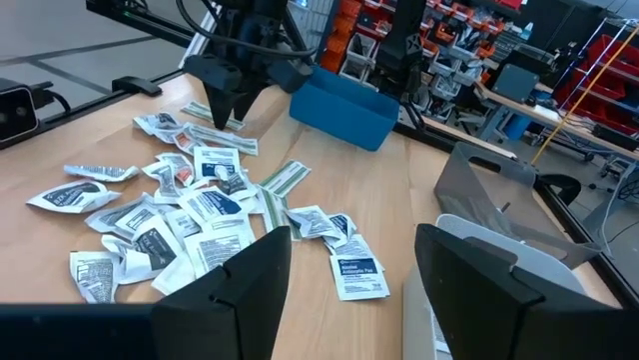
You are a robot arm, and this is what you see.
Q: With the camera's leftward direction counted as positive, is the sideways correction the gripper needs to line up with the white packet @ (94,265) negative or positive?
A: positive
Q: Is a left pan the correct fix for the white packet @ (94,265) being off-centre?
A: yes
